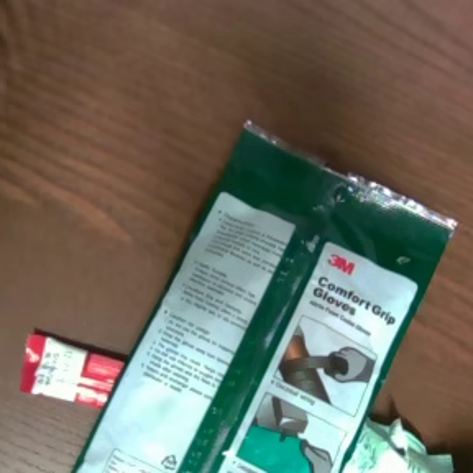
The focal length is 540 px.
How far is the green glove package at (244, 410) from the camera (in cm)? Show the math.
Actual size ≈ 13.0 cm
Endpoints: (131, 355), (345, 460)
Apparent size = sqrt((345 - 131)^2 + (460 - 355)^2) = 238 px
Depth = focal length * actual size / apparent size = 540 * 13.0 / 238 = 29.5 cm
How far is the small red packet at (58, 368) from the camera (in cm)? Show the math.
Actual size ≈ 5.2 cm
Endpoints: (25, 360), (114, 383)
Apparent size = sqrt((114 - 25)^2 + (383 - 360)^2) = 92 px
Depth = focal length * actual size / apparent size = 540 * 5.2 / 92 = 30.5 cm
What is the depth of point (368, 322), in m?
0.303
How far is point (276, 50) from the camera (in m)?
0.349
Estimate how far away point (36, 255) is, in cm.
31.4
